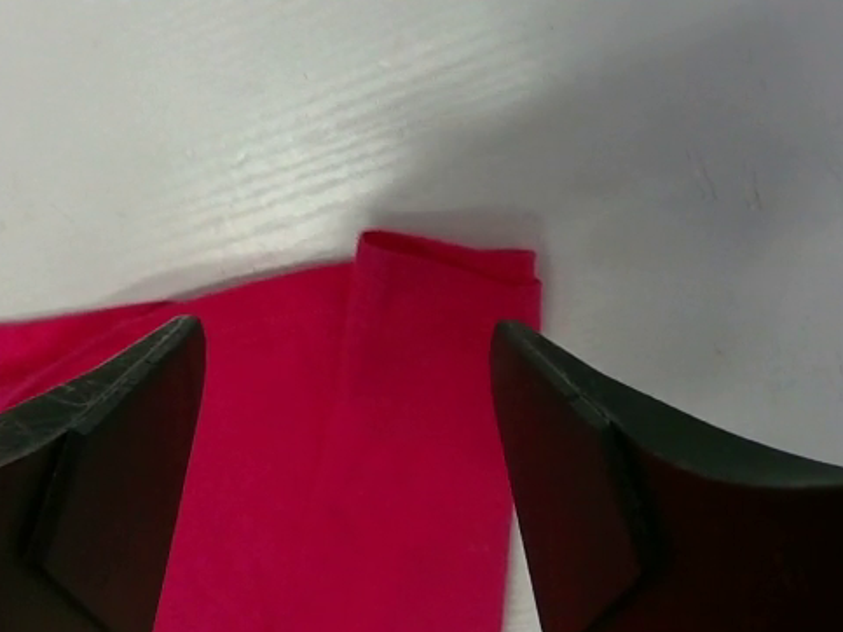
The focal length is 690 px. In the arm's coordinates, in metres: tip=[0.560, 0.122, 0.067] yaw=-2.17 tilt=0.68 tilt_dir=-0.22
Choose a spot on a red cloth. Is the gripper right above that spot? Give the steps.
Red cloth: pixel (344, 522)
Going straight down, the gripper lands at: (388, 261)
Error right in the image ~ -0.012 m
Error up in the image ~ -0.087 m
Image right, in the arm's axes = (cos(yaw), sin(yaw)) = (cos(-2.17), sin(-2.17)) = (-0.564, -0.826)
Image up, in the arm's axes = (-sin(yaw), cos(yaw)) = (0.826, -0.564)
Move = error right * image right + error up * image up = -0.012 * (-0.564, -0.826) + (-0.087) * (0.826, -0.564) = (-0.065, 0.059) m
Target = tip + move = (0.560, 0.122) + (-0.065, 0.059) = (0.495, 0.181) m
Distance to move = sqrt((-0.065)**2 + 0.059**2) = 0.088 m
Lined up (within 0.02 m)? 0.088 >= 0.02, so no
